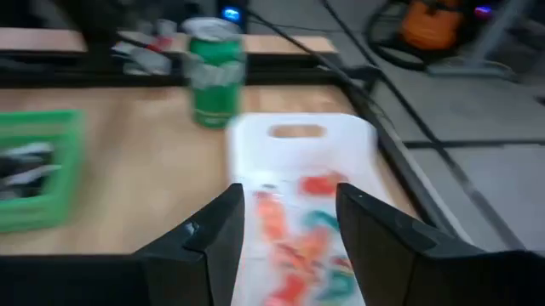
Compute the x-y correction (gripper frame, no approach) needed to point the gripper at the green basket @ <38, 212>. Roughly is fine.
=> The gripper should go 20 cm to the left and 7 cm down.
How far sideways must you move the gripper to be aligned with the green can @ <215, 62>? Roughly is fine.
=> Just about 7 cm to the left.
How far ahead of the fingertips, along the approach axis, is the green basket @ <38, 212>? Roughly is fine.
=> 10 cm from the fingertips.
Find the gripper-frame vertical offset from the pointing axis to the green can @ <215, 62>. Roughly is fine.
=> The gripper's vertical error to the green can @ <215, 62>, expressed in its own frame, is 4 cm up.
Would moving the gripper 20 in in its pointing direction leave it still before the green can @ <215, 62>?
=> no
